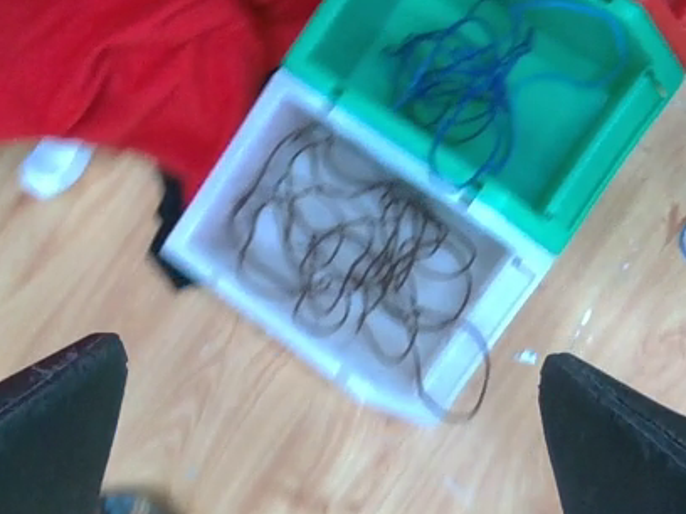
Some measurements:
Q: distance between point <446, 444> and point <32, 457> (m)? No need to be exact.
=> 0.37 m
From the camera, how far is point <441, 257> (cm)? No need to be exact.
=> 45 cm
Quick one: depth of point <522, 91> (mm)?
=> 443 mm
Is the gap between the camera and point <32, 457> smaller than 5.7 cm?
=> no
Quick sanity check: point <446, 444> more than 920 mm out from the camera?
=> no
